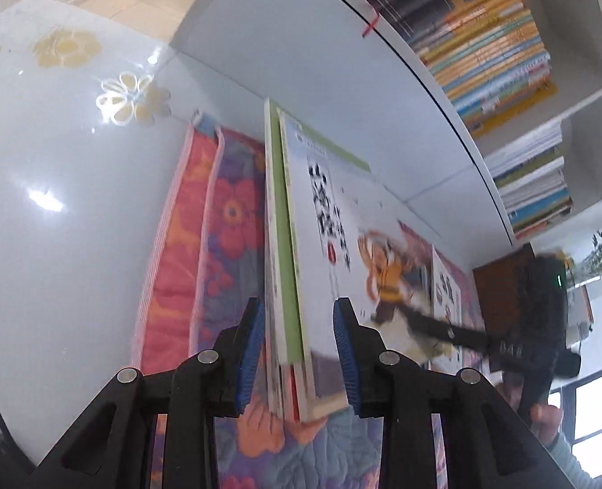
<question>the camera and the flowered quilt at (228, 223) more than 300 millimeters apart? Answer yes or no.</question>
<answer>No</answer>
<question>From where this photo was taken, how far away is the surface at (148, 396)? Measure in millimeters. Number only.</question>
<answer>62</answer>
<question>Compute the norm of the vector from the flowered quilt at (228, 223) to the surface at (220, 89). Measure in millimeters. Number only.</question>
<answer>183</answer>
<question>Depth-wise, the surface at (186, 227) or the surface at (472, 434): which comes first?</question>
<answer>surface at (472, 434)</answer>
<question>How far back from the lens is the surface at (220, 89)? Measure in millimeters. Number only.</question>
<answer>274</answer>
